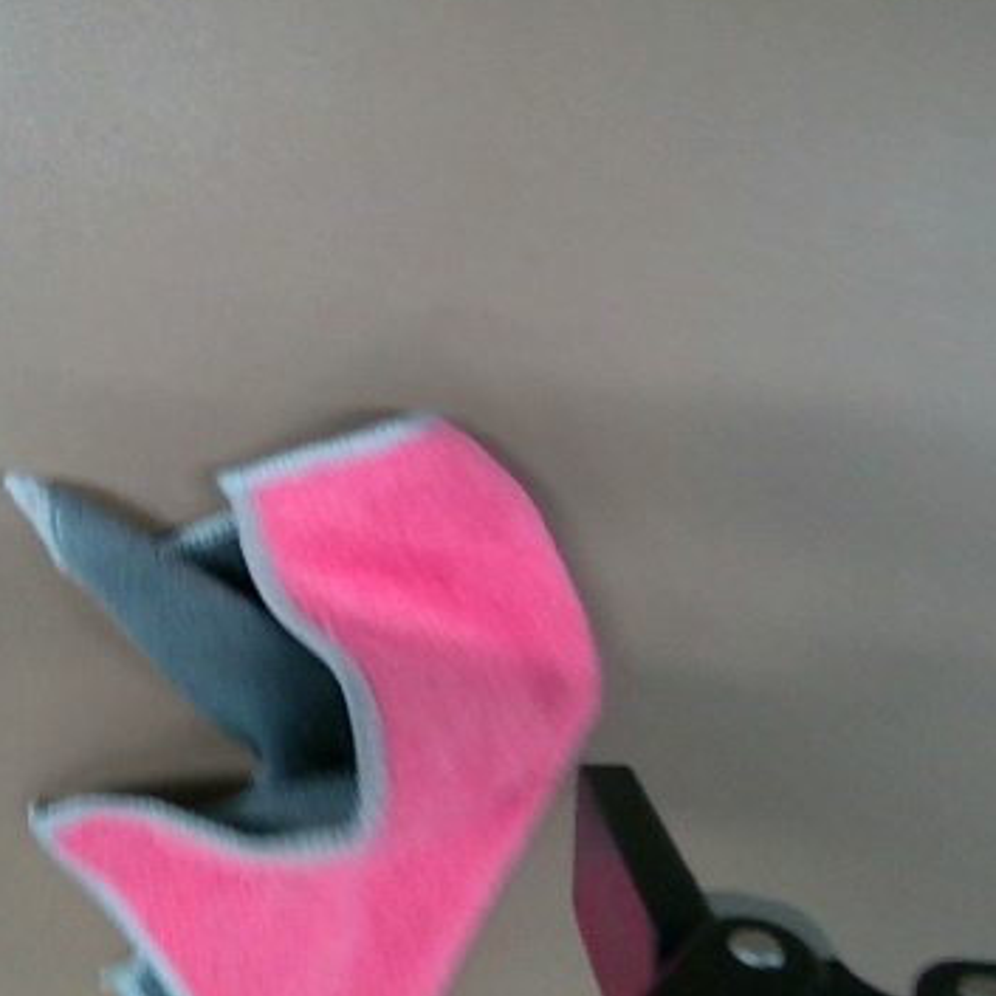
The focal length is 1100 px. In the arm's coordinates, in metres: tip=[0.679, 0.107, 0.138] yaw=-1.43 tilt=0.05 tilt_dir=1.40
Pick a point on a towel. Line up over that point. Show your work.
Towel: at (376, 624)
Going straight down, the gripper lands at: (311, 577)
Gap right in the image: about 0.017 m
Gap up in the image: about -0.011 m
Image right, in the arm's axes = (cos(yaw), sin(yaw)) = (cos(-1.43), sin(-1.43)) = (0.140, -0.990)
Image up, in the arm's axes = (-sin(yaw), cos(yaw)) = (0.990, 0.140)
Move = gap right * image right + gap up * image up = 0.017 * (0.140, -0.990) + (-0.011) * (0.990, 0.140) = (-0.009, -0.018) m
Target = tip + move = (0.679, 0.107) + (-0.009, -0.018) = (0.670, 0.089) m
Distance to move = sqrt((-0.009)^2 + (-0.018)^2) = 0.02012 m
Lined up already (within 0.02 m)? 0.02012 >= 0.02, so no
